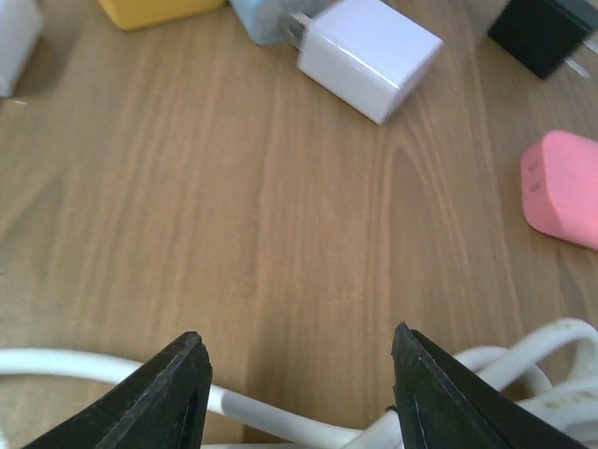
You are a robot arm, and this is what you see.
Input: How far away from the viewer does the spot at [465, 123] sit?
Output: The camera sees the spot at [465, 123] at a depth of 194 mm.
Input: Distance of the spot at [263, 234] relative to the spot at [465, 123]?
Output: Taking depth into account, the spot at [465, 123] and the spot at [263, 234] are 129 mm apart.
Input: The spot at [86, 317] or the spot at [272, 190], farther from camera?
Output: Of the spot at [86, 317] and the spot at [272, 190], the more remote from the camera is the spot at [272, 190].
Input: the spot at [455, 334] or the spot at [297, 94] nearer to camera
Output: Of the spot at [455, 334] and the spot at [297, 94], the camera is closer to the spot at [455, 334].
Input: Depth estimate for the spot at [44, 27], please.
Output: Along the camera's viewing axis, the spot at [44, 27] is 168 mm out.
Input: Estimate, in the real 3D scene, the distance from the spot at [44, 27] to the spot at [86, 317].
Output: The vector from the spot at [44, 27] to the spot at [86, 317] has a length of 141 mm.
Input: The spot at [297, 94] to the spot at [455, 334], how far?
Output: A straight line from the spot at [297, 94] to the spot at [455, 334] would be 129 mm long.
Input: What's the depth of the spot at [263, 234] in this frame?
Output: Along the camera's viewing axis, the spot at [263, 234] is 144 mm out.
